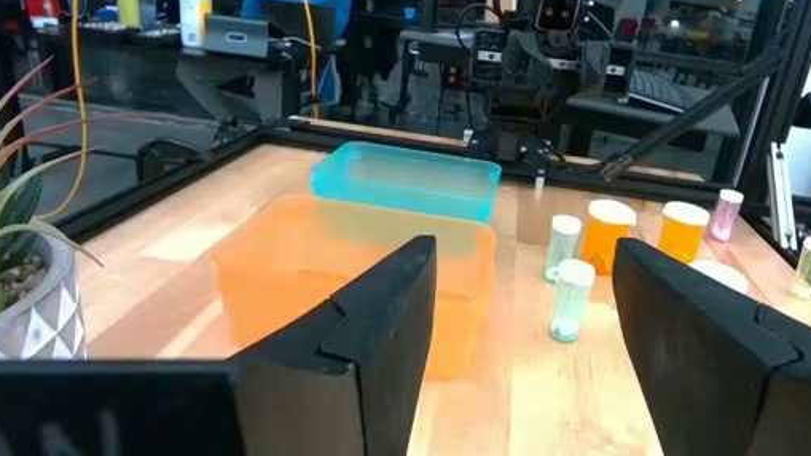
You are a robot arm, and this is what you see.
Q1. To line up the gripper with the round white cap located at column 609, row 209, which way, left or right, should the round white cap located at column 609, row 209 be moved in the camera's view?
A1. Left

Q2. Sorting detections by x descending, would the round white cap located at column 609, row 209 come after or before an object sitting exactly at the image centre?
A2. Before

